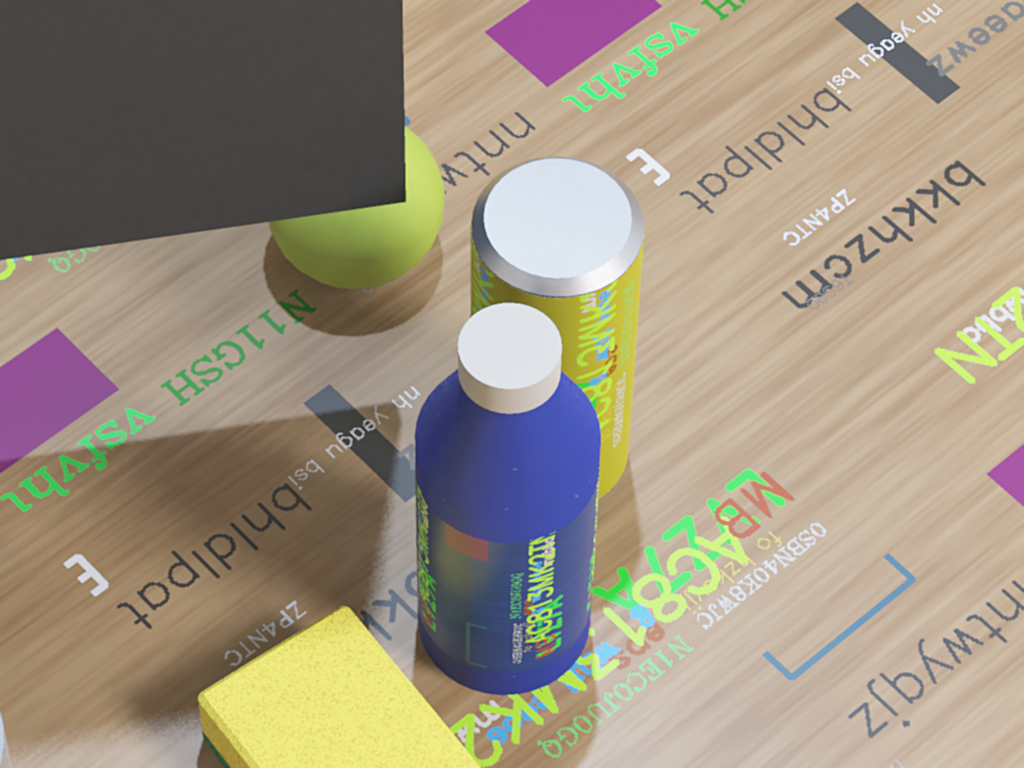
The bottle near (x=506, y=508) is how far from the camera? Somewhere near 44.0 inches.
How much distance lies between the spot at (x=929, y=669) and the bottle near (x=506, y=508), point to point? I get 7.0 inches.
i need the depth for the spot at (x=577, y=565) It's roughly 45.8 inches from the lens.
